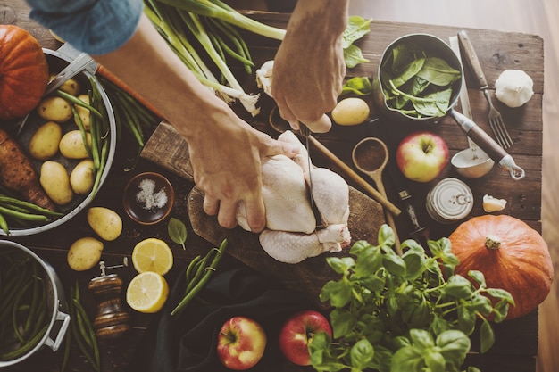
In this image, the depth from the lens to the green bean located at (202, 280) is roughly 37.0 inches.
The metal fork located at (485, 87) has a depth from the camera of 39.6 inches.
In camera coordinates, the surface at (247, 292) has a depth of 36.6 inches.
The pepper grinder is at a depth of 37.2 inches.
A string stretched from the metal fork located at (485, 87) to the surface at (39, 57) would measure 27.9 inches.
